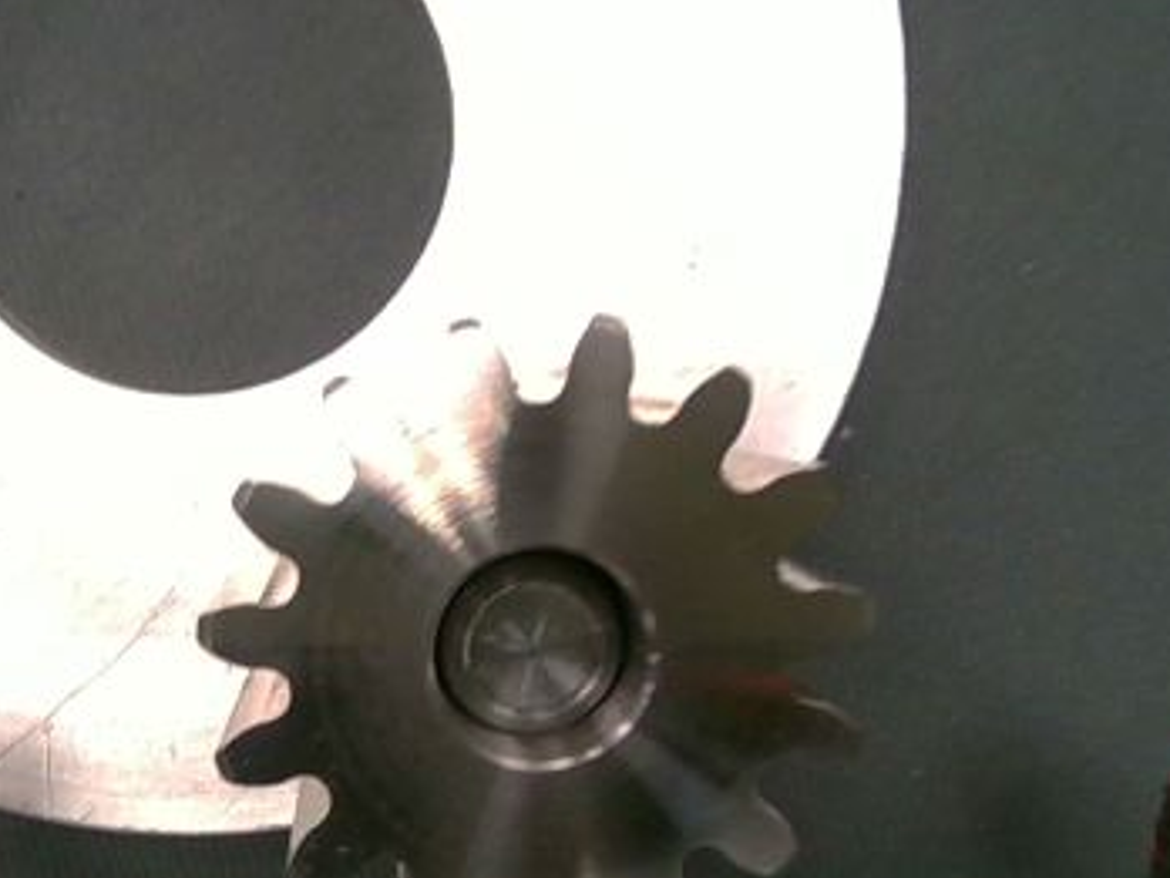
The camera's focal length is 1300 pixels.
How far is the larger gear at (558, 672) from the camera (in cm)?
9.6
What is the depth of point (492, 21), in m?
0.122
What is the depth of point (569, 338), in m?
0.125
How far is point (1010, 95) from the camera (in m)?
0.132
